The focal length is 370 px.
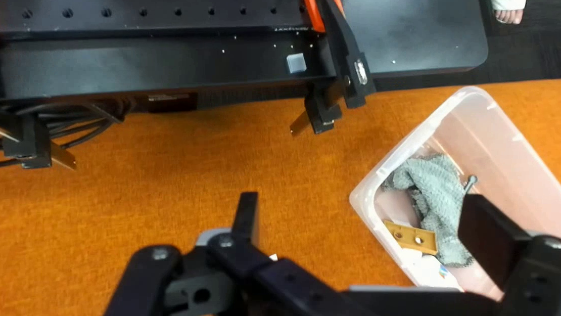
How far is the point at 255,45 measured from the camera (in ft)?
0.970

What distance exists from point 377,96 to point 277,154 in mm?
220

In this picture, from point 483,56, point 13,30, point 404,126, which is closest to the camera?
point 13,30

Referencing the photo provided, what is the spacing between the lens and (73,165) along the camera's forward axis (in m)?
0.442

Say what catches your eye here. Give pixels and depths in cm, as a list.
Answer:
- translucent storage box [368,200]: 47.8 cm
- grey cloth [438,195]: 57.4 cm

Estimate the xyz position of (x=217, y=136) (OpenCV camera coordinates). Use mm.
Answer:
(-100, -34, 591)

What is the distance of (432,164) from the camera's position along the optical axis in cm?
60.1

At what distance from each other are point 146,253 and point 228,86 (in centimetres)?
20.0

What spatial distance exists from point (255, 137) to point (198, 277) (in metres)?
0.497

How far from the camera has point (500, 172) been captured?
0.589 meters

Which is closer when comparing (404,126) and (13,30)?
(13,30)

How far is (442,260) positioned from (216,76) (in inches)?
19.52

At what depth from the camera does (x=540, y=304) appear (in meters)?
0.081

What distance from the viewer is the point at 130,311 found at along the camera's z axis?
8.6cm

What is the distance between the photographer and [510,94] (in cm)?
72.0

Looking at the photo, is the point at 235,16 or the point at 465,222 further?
the point at 235,16

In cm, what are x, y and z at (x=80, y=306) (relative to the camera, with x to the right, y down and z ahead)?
(-27.6, 20.5, 52.1)

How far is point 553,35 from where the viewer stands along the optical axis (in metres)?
1.279
